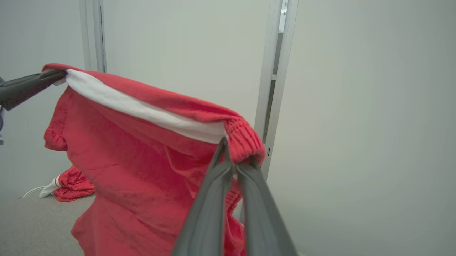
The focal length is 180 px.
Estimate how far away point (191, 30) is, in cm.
70.5
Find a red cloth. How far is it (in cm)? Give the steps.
Pixel: (78, 187)
Edges: (61, 174), (79, 197)
Span in the image = sqrt((79 - 61)^2 + (197 - 174)^2) = 29 px
Physical span ≈ 8.4 cm
Depth = focal length * physical span / span in the image = 180 * 8.4 / 29 = 52.1 cm
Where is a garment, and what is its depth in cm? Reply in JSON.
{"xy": [140, 176], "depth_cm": 18.5}
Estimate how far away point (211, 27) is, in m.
0.667
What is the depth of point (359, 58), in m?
0.472
